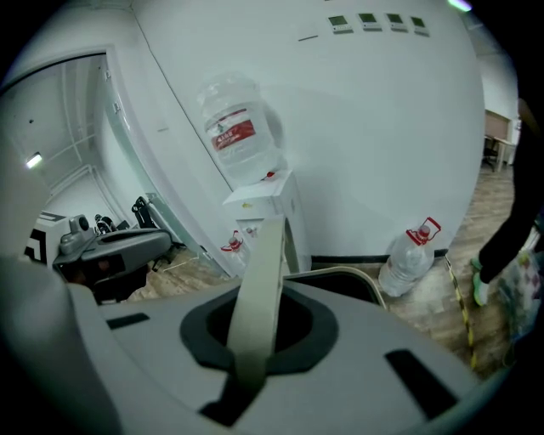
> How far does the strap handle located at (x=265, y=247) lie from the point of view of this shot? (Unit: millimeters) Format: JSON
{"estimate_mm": 101}
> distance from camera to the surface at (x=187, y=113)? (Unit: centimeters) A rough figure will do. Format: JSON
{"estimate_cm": 55}
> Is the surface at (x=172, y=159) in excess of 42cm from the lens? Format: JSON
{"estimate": true}
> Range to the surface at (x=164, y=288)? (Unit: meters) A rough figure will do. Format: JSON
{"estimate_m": 1.29}
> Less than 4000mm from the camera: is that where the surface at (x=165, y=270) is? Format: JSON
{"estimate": true}
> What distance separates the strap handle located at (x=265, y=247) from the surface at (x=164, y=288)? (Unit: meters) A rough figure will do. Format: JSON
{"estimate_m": 2.06}
